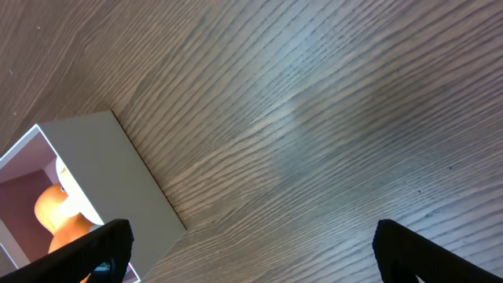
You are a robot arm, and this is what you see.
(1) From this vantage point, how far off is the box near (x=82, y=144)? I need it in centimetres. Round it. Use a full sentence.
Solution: The scene depth at the box is 27 cm.
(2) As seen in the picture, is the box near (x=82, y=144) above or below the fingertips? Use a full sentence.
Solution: In the picture, the box near (x=82, y=144) is above the fingertips.
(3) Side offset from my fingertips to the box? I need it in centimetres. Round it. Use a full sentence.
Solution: The lateral move that lines the hand up with the box is 18 cm left.
